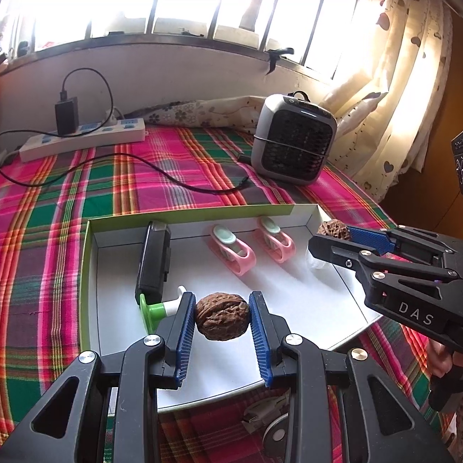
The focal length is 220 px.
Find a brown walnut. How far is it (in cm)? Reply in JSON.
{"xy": [222, 316], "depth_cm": 10.3}
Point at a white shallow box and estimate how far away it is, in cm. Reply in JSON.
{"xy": [311, 213], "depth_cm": 24.5}
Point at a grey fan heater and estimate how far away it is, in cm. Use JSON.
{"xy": [295, 139], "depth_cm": 27.7}
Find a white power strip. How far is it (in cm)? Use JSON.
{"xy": [84, 139], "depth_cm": 29.9}
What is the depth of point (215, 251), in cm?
20.4
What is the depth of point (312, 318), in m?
0.17
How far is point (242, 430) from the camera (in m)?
0.10
